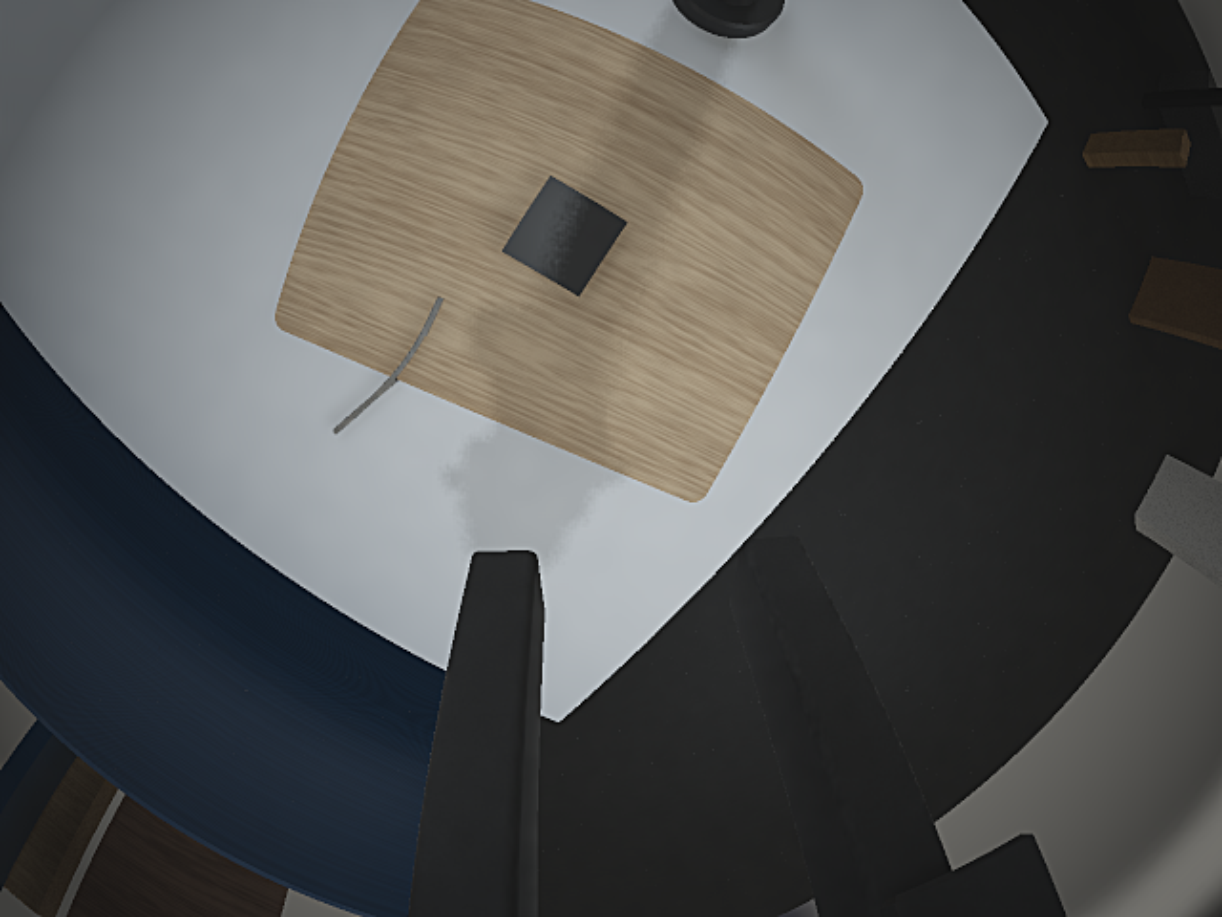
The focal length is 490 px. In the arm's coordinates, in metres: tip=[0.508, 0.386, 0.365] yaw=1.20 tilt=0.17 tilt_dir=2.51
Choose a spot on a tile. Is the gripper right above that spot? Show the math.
Tile: pixel (564, 235)
Where the gripper would land: (580, 359)
Error right in the picture: about -0.010 m
Error up in the picture: about 0.090 m
Picture right, in the arm's axes = (cos(yaw), sin(yaw)) = (cos(1.20), sin(1.20)) = (0.362, 0.932)
Picture up, in the arm's axes = (-sin(yaw), cos(yaw)) = (-0.932, 0.362)
Move = error right * picture right + error up * picture up = -0.010 * (0.362, 0.932) + 0.090 * (-0.932, 0.362) = (-0.087, 0.023) m
Target = tip + move = (0.508, 0.386) + (-0.087, 0.023) = (0.421, 0.409) m
Length of the move = sqrt((-0.087)^2 + 0.023^2) = 0.090 m
Lined up (within 0.02 m)? 0.090 >= 0.02, so no
